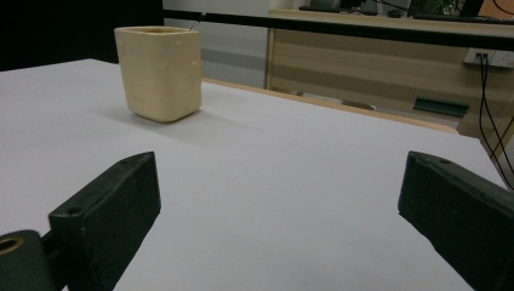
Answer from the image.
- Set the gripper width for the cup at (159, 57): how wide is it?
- 3.8 in
